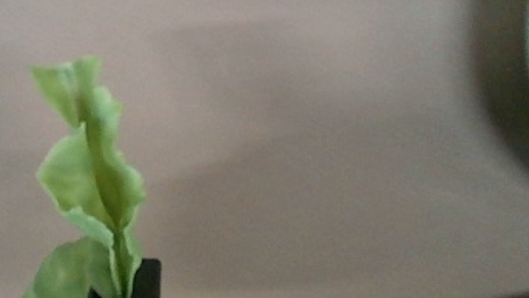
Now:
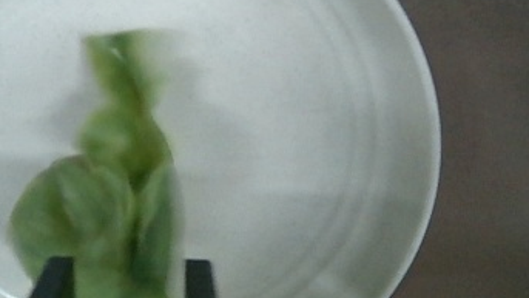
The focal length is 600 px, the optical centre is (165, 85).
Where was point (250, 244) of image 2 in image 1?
out of view
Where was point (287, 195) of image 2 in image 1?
out of view
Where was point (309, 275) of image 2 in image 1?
out of view
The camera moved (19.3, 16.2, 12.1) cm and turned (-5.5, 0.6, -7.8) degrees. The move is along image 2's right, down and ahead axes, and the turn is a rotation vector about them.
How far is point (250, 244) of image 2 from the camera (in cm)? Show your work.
Match in image 1: out of view, so can't triangulate
Depth by eye ≈ 21.2 cm
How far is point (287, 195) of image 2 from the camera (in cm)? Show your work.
Match in image 1: out of view, so can't triangulate
Depth by eye ≈ 20.4 cm
